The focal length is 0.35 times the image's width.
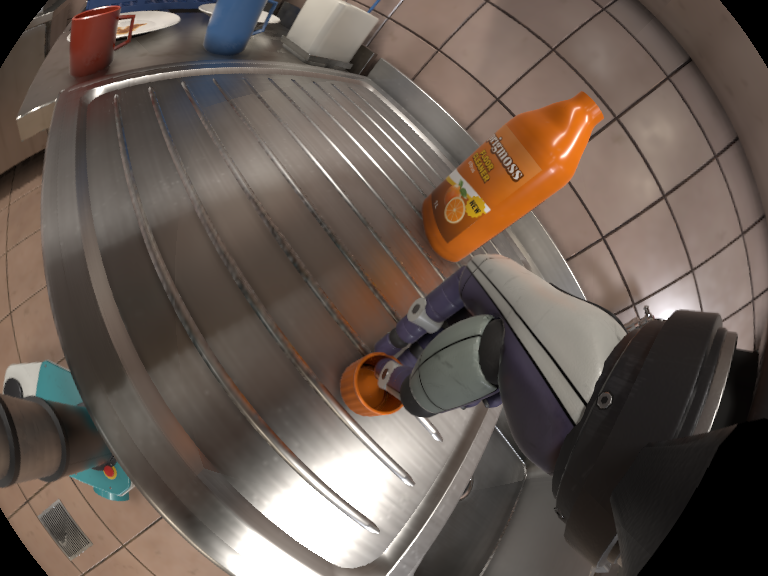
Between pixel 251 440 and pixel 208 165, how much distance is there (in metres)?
0.212

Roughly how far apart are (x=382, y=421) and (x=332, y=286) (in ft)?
0.346

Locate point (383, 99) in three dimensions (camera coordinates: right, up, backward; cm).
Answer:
(-0.1, 39.6, -46.3)

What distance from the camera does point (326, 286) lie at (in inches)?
7.70

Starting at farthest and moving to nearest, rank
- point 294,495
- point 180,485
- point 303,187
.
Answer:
point 303,187, point 294,495, point 180,485

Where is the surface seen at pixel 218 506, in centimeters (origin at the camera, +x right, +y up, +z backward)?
(-8.5, -11.2, -8.5)

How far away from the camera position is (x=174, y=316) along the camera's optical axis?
12.3 cm

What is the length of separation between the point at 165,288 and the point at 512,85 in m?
0.585

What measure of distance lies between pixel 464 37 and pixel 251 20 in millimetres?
400

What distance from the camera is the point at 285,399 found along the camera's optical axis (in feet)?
0.467

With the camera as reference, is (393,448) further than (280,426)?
Yes

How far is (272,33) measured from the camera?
0.427m

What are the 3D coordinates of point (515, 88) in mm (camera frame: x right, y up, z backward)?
(246, 373, -358)

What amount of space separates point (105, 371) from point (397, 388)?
0.520ft

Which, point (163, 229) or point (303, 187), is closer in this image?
point (163, 229)

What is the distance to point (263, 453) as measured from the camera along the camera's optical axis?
0.391 feet

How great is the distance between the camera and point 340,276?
0.207 m

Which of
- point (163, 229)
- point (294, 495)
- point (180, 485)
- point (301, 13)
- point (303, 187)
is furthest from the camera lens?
point (301, 13)

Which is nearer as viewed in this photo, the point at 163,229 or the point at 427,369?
the point at 427,369

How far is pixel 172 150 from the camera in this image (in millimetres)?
156

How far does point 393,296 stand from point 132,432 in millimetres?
214

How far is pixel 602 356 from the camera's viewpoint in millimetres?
44

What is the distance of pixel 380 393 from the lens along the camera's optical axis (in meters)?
0.174
